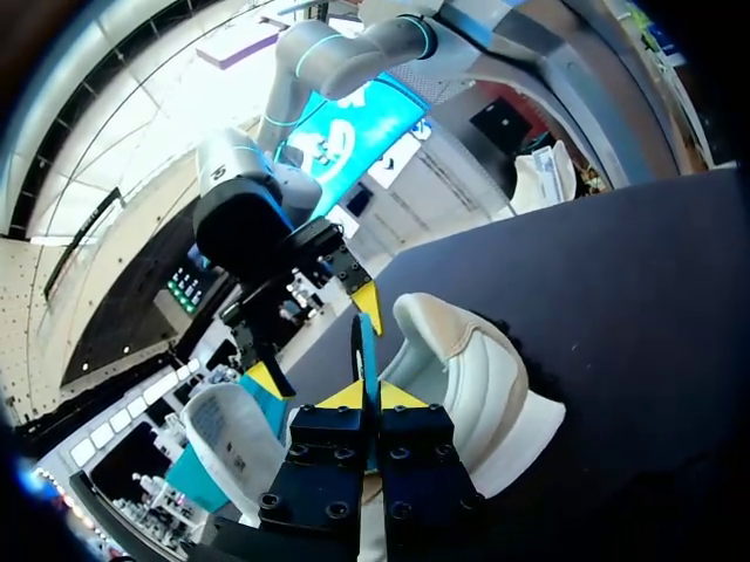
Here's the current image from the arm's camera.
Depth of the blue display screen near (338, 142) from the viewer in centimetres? 130.8 cm
